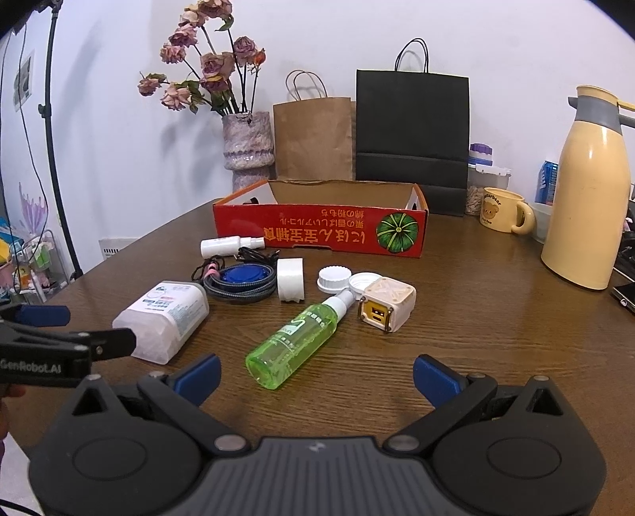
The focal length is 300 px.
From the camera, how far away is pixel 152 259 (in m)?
0.45

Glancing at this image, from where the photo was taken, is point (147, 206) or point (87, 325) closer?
point (87, 325)

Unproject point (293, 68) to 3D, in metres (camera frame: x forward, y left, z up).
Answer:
(0.632, 0.069, 0.583)

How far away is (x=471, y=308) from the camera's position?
0.976ft

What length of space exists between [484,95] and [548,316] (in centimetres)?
60.9

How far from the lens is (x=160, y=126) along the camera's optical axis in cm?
79.2

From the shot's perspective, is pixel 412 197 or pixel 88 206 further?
pixel 88 206

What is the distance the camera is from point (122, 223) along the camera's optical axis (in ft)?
3.40

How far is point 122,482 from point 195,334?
0.25 meters

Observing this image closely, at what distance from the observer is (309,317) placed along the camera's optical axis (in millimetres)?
242

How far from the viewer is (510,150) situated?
59.7cm

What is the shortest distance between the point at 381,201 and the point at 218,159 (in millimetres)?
535

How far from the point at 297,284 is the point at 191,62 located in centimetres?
87.0

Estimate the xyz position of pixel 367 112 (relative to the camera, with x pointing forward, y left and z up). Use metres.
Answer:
(0.563, -0.106, 0.382)

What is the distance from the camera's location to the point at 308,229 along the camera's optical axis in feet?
1.40

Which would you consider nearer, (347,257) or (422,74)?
(347,257)

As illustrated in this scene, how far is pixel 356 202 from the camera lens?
61.3 cm

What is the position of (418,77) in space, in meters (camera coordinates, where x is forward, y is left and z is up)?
(0.495, -0.216, 0.451)

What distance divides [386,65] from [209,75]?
0.43 meters

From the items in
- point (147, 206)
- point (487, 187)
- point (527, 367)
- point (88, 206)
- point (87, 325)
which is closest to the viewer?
point (527, 367)

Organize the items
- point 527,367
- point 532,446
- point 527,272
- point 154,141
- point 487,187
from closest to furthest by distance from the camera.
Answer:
point 532,446 < point 527,367 < point 527,272 < point 487,187 < point 154,141

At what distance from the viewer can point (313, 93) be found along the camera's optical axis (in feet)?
2.16

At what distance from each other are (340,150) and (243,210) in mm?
351
